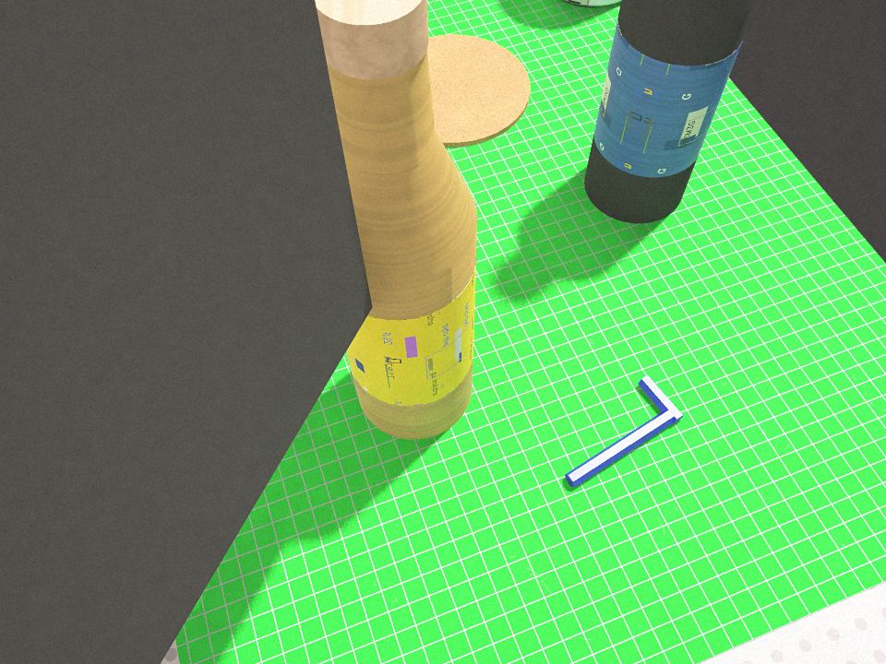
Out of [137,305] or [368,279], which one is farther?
[368,279]

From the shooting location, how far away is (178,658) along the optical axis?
1.078 ft

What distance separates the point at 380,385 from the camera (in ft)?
1.09

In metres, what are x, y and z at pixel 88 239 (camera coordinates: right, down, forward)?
(-0.060, -0.016, 0.126)

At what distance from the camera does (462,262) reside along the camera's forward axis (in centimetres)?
26.9

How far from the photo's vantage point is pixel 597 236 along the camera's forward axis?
17.36 inches

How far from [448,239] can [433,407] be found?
11.5cm

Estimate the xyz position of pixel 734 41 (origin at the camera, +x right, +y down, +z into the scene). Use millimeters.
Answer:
(133, -133, 342)

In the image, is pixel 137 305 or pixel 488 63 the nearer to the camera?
pixel 137 305

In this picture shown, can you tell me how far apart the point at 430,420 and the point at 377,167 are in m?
0.16

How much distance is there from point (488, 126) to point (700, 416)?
8.92 inches

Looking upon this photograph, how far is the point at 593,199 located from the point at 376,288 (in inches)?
9.04

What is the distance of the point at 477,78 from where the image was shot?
1.660 feet

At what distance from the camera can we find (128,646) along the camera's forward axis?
0.19 m

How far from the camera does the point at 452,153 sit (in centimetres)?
47.7

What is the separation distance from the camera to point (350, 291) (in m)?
0.25

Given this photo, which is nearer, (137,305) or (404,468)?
(137,305)
